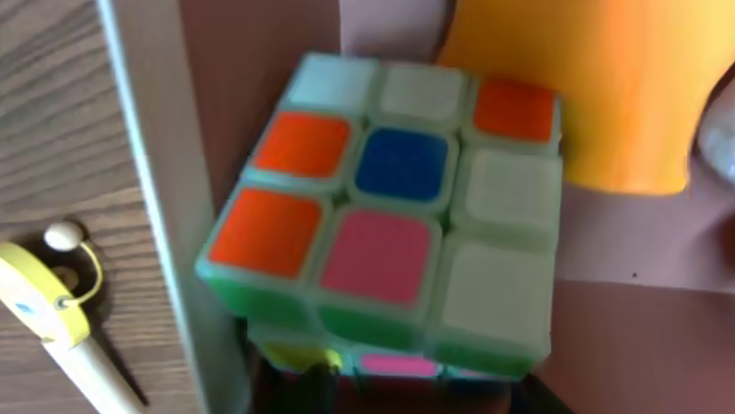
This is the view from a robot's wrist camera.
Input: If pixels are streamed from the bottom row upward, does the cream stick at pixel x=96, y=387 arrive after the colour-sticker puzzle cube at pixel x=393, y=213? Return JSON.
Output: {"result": "no"}
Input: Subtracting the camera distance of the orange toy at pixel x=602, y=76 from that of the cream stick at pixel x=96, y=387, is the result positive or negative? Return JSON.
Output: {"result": "positive"}
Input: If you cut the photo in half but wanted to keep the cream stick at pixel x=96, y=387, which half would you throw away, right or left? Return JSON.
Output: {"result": "right"}
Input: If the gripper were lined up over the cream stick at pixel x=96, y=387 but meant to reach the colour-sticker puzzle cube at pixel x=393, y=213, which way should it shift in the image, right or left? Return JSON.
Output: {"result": "right"}
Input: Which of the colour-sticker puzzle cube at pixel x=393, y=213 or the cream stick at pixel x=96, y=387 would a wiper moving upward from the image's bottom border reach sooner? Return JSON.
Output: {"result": "the cream stick"}
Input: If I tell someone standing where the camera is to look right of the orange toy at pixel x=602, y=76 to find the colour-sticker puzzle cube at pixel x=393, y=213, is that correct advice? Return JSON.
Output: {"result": "no"}
